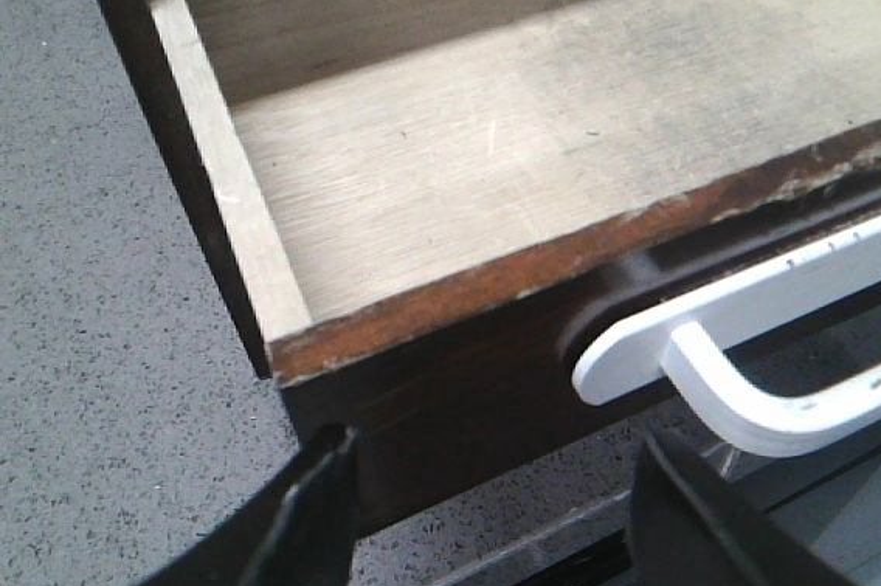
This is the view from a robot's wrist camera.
Question: Which direction, left or right, would you tug the white handle seen at (760,422) to get it nearer the middle of the image?
Answer: left

Question: If the image centre were the origin and the x-axis pointed right, would the white handle seen at (760,422)'s x value be positive or negative?
Answer: positive

